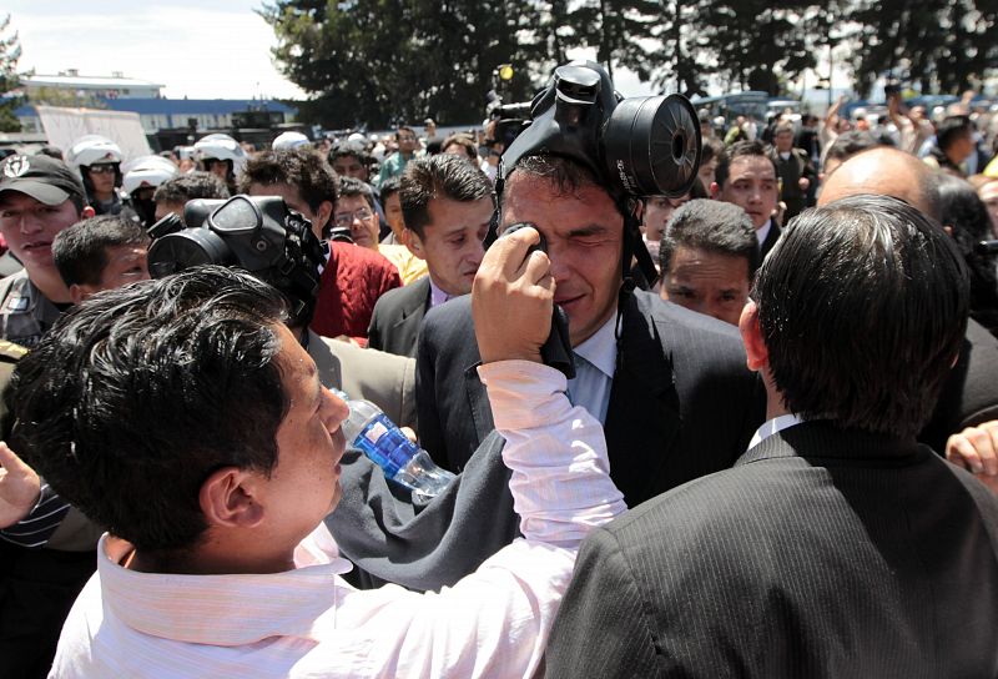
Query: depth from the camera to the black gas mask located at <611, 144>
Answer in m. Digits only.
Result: 1.170
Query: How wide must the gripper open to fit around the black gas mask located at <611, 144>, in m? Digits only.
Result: 0.201
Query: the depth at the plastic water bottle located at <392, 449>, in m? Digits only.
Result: 1.182
